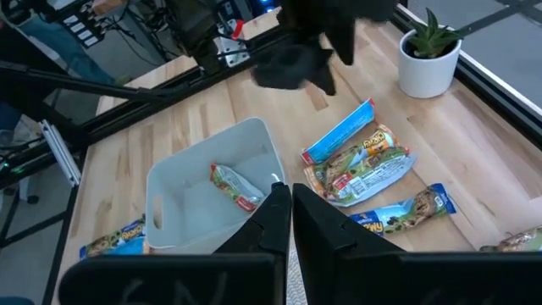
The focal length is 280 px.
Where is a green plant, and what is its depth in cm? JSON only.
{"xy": [434, 37], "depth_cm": 36.1}
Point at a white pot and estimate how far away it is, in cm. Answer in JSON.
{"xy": [426, 74], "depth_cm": 37.6}
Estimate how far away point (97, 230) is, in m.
0.496
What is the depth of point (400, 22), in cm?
50.6
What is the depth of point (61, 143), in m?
0.595
